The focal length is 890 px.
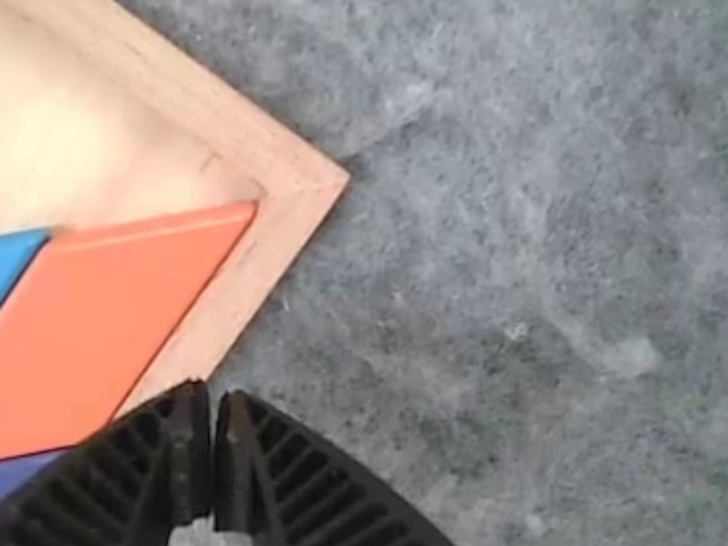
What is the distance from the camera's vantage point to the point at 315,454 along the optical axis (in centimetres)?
11.6

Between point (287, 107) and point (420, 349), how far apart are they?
0.05m

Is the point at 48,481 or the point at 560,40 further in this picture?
the point at 560,40

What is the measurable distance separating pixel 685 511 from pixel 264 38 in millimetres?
125

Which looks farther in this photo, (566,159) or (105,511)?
(566,159)

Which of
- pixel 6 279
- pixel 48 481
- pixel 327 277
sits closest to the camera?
pixel 48 481

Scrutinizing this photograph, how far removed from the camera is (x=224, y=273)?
0.15m

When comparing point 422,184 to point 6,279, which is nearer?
point 6,279

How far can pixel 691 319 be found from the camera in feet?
0.58

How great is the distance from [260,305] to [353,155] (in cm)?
3.2

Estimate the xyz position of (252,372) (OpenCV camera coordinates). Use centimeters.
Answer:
(-2.1, 1.8, 16.3)

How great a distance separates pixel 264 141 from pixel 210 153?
0.01m

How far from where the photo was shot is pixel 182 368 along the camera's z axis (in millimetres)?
150

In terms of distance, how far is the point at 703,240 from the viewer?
176mm

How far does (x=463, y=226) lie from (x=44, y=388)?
0.08 meters

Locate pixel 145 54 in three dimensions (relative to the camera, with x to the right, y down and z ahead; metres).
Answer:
(-0.036, -0.036, 0.146)

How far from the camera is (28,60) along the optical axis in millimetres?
142

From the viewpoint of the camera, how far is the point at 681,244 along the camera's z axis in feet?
0.57

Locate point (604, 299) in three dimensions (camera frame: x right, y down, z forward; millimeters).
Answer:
(45, 5, 174)

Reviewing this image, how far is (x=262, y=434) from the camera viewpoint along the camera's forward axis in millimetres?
122

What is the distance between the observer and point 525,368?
0.17m

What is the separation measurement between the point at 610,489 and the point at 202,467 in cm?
9.4

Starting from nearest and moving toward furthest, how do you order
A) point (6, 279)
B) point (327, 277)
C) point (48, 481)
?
point (48, 481), point (6, 279), point (327, 277)
